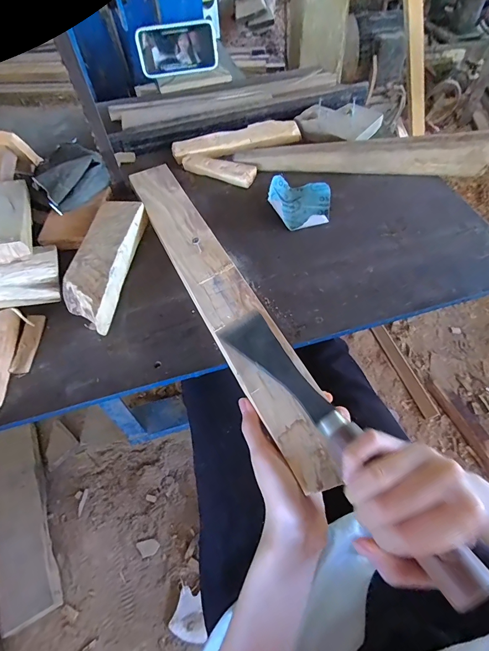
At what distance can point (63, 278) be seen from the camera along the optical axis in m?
0.39

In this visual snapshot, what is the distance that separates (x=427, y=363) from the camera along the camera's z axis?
119.8 cm

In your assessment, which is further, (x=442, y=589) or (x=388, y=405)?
(x=388, y=405)

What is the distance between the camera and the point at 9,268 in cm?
37.6

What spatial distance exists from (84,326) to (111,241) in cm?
10.7

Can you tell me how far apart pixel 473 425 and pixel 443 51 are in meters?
1.63

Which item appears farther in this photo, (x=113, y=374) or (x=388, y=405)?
(x=388, y=405)

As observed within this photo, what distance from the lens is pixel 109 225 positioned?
435 mm

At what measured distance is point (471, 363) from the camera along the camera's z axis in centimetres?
121.1

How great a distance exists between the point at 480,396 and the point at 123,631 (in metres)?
1.19

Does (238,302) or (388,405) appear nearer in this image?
(238,302)

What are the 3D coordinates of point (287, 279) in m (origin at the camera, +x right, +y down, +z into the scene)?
(0.051, -0.054, 0.420)

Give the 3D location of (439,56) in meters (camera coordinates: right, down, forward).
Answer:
(0.889, -1.228, 1.612)

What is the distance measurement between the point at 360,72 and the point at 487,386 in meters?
1.22

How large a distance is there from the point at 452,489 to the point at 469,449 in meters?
1.01

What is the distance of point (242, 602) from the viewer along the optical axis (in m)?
0.28

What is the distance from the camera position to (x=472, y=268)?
16.44 inches

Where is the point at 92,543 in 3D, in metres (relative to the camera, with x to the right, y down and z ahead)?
(-0.391, 0.559, 0.905)

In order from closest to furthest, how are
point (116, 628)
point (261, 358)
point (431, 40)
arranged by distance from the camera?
1. point (261, 358)
2. point (116, 628)
3. point (431, 40)

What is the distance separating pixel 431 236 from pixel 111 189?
0.44 meters

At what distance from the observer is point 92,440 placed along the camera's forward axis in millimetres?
1062

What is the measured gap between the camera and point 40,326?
0.39 m

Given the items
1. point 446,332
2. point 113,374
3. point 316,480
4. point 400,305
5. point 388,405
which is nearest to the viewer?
point 316,480
